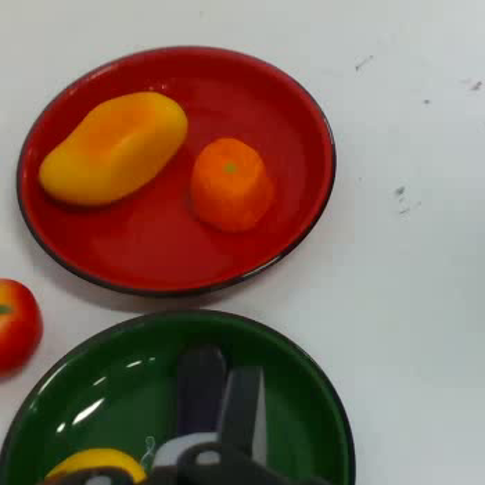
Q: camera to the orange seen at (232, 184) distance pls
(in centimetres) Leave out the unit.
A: 59.9
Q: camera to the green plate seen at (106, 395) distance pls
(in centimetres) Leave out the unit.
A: 55.5
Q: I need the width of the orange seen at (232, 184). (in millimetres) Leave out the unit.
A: 61
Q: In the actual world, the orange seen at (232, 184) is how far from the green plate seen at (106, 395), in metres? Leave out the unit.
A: 0.171
